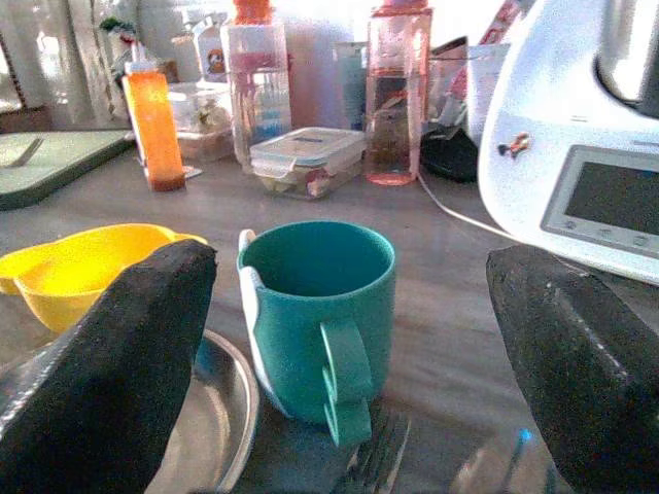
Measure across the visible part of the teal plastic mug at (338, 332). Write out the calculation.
Actual size ≈ 7.2 cm
Endpoints: (249, 332), (390, 332)
Apparent size = 390 − 249 = 141 px
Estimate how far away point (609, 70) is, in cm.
36.7
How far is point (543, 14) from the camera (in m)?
0.414
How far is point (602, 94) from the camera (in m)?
0.362
